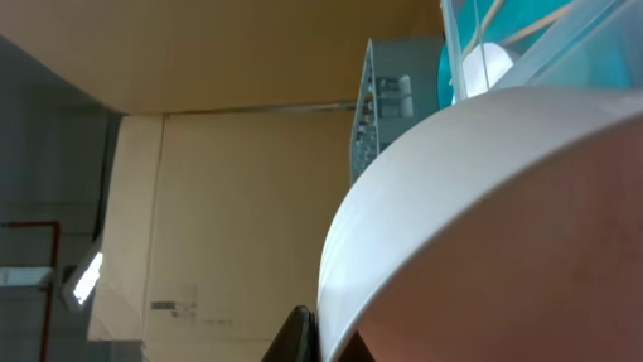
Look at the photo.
Input: How far apart, point to point, are point (x=265, y=170) and point (x=283, y=27)? (Unit: m)
Output: 0.513
Input: Tell me which of point (x=283, y=27) and point (x=293, y=347) sits nearer to the lens.
Output: point (x=293, y=347)
Input: Tell me how far into the scene point (x=312, y=293) sits, measured from the camera. (Unit: m)
Output: 1.115
Input: distance camera point (x=483, y=20)
(Unit: m)
Output: 0.418
Input: How far is point (x=169, y=162) from where the picture was taken? (Unit: m)
Output: 1.187
